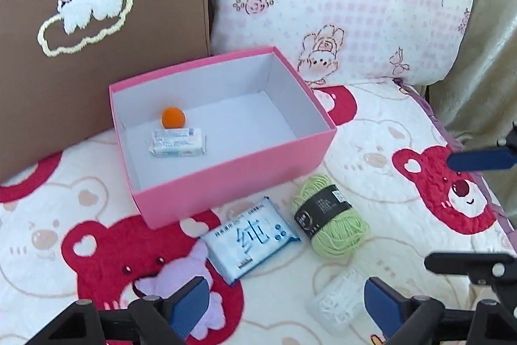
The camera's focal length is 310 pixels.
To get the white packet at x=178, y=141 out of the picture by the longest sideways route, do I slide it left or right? Right
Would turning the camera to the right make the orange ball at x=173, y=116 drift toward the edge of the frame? Yes
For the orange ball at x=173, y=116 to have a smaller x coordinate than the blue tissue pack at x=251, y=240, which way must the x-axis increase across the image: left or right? Right
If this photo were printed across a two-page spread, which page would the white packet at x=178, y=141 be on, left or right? Left
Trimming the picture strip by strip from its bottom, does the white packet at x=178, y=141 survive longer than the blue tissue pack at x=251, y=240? Yes
